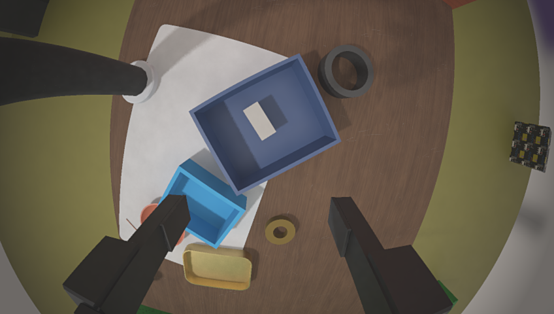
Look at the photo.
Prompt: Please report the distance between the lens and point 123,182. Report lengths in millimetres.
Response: 395 mm

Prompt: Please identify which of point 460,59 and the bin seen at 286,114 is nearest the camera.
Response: the bin seen at 286,114

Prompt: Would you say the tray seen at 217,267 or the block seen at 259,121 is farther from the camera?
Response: the tray

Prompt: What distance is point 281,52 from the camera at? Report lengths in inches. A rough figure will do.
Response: 15 in

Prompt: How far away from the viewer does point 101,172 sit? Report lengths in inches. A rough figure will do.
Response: 40 in

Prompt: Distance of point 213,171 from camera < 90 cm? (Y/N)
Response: Y

